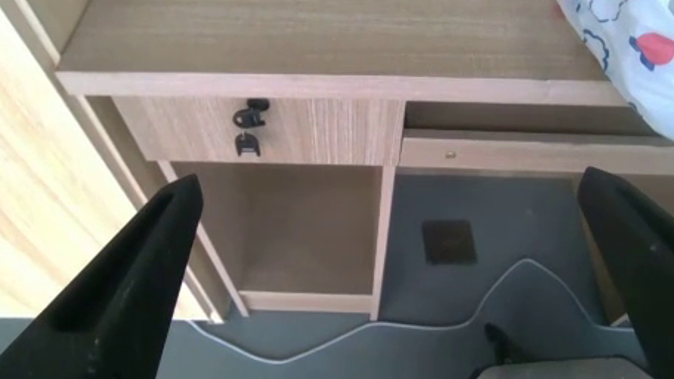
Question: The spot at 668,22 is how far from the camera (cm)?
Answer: around 33.1 cm

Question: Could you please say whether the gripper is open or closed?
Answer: The gripper is open.

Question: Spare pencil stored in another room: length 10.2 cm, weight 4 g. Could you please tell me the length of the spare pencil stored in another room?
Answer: The spare pencil is 10.2 cm long.

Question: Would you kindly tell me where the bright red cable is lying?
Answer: The cable is white, lying on the floor.

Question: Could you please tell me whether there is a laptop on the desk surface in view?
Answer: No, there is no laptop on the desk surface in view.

